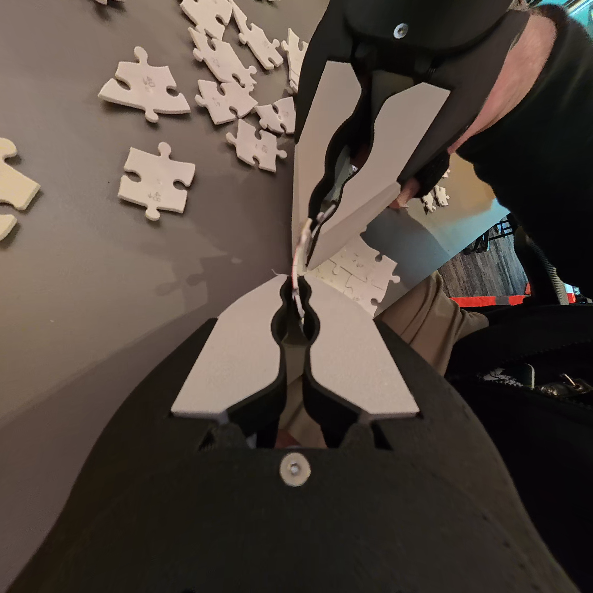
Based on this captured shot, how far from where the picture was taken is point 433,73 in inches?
4.34

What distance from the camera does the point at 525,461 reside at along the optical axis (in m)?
0.18

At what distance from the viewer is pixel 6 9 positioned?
96mm

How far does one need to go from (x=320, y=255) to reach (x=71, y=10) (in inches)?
6.14

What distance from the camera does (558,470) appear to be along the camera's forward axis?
162 mm

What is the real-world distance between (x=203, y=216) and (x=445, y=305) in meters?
0.34

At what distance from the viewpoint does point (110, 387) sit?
9.6cm

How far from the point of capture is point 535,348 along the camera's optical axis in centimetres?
22.7

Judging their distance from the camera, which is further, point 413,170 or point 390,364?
point 413,170

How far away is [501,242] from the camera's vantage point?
3213 mm

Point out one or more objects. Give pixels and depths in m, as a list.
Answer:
- grey table (96, 288): 0.099 m

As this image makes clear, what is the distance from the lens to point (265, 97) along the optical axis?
0.17m

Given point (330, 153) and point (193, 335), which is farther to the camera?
point (330, 153)

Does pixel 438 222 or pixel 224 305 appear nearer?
pixel 224 305

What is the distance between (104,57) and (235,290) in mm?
122

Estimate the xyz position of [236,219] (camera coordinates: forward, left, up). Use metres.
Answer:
(0.142, 0.035, 0.044)

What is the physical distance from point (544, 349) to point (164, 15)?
14.33 inches

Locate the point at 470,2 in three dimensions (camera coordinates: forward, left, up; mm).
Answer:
(100, -70, 118)
